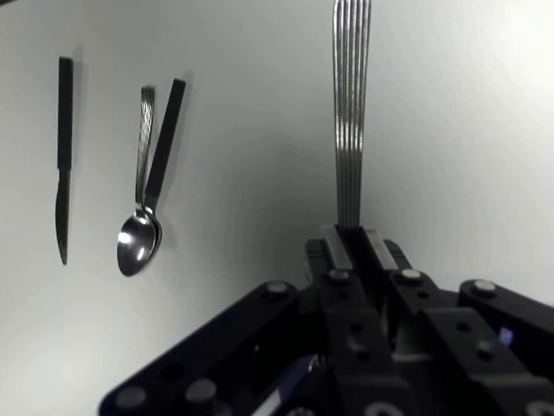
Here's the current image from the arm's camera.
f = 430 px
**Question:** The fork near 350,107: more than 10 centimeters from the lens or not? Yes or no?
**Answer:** yes

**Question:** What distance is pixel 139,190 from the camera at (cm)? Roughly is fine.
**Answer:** about 41 centimeters

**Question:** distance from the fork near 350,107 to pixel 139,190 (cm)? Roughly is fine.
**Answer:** about 29 centimeters

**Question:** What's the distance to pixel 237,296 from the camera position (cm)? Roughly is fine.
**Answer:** about 41 centimeters

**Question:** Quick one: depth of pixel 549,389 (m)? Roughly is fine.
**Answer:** about 0.08 meters

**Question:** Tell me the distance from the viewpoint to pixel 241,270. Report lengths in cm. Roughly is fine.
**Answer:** about 40 centimeters

